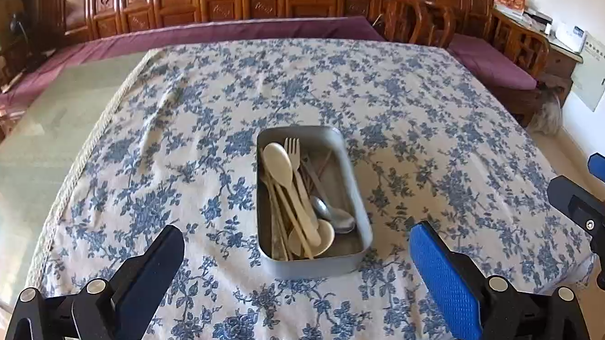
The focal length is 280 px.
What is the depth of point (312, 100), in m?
0.557
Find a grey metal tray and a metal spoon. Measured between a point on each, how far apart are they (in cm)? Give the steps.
Grey metal tray: pixel (316, 144), depth ≈ 43.8 cm
Metal spoon: pixel (342, 220), depth ≈ 33.0 cm
Offset across the image ≈ 9.6 cm
Depth offset = 43.8 − 33.0 = 10.8 cm
Total distance = √(offset across the image² + depth offset²) = √(9.6² + 10.8²) = 14.4 cm
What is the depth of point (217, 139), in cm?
47.2
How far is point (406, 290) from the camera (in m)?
0.285
